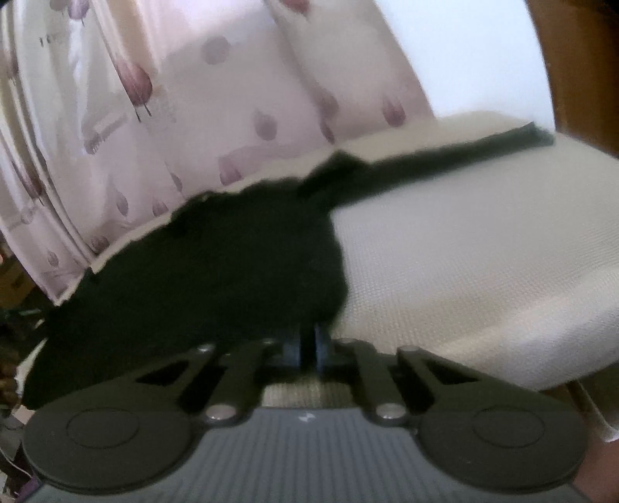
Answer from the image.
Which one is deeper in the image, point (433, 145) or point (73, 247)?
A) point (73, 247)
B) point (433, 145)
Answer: A
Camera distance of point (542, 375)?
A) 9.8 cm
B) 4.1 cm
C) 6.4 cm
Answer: A
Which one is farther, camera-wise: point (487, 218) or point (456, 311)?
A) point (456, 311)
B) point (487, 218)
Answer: B
